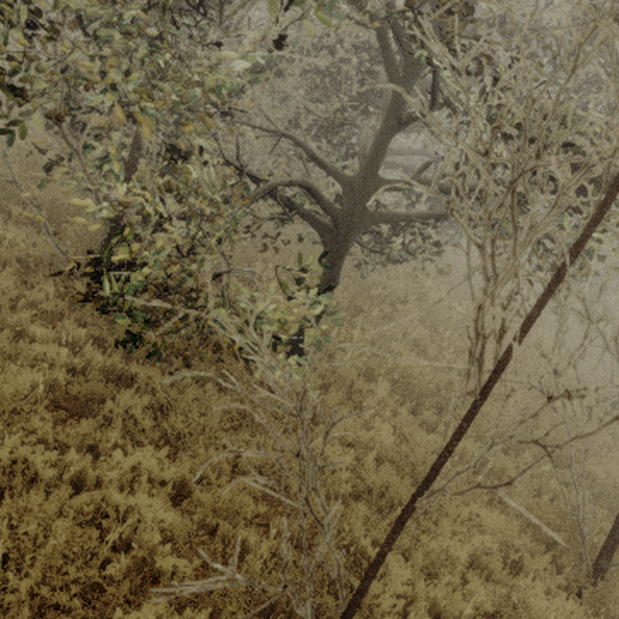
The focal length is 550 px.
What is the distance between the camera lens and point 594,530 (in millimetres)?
7081

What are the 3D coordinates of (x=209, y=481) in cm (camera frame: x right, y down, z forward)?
(-97, 177, 594)

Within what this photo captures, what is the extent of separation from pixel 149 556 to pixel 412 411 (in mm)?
5364

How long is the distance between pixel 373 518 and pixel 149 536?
222cm

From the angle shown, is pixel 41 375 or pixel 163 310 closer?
pixel 163 310

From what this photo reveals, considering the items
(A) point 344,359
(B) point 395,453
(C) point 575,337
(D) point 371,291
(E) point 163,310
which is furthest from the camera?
(C) point 575,337

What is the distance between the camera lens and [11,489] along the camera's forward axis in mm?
5267

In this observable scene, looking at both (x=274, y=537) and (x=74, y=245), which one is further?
(x=74, y=245)

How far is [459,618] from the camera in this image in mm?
5356

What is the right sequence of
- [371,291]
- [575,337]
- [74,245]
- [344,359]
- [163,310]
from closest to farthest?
[163,310] < [344,359] < [74,245] < [371,291] < [575,337]

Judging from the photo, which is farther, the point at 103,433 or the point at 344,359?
the point at 344,359

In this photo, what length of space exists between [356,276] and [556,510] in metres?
7.32

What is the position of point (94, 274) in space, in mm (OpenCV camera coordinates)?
(-1775, -306, 5073)

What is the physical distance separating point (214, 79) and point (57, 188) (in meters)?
7.23

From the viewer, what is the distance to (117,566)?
460 centimetres

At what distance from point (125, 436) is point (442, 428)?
4.56 metres

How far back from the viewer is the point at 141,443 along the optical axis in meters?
6.16

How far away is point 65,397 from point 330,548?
3.55 metres

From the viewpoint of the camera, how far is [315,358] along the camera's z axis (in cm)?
324

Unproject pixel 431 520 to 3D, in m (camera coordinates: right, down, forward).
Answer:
(1.49, 2.50, 6.35)

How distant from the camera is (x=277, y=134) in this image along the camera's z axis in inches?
345

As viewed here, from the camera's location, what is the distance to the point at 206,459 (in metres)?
6.03

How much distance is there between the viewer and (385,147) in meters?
7.88
